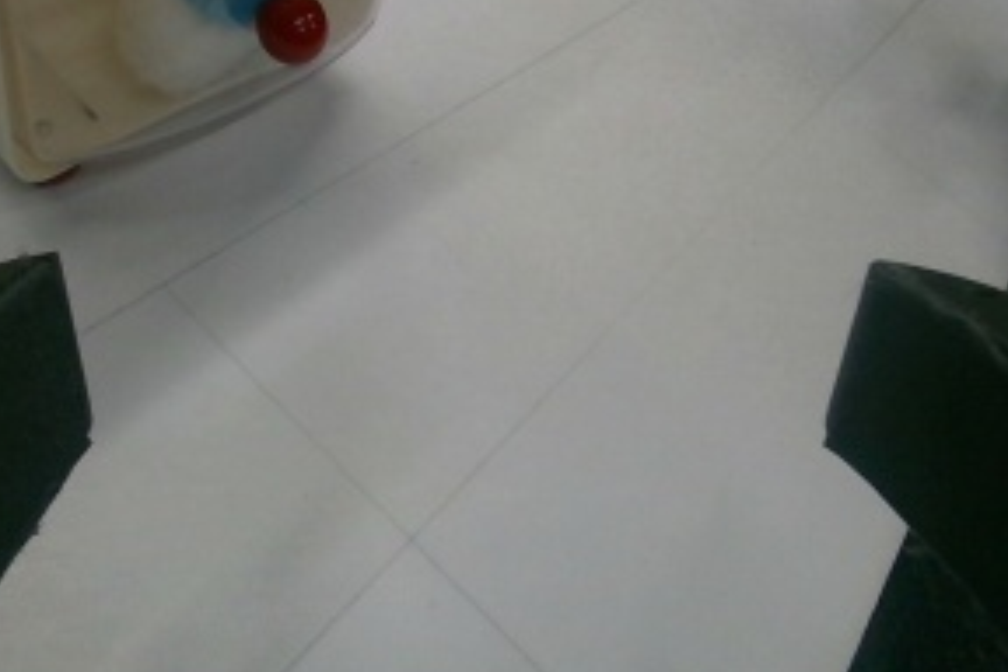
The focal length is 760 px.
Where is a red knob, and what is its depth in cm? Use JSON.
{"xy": [288, 12], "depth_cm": 17.8}
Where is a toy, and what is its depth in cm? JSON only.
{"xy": [99, 40], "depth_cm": 17.1}
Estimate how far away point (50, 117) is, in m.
0.18
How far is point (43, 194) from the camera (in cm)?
20.2
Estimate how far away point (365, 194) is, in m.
0.23
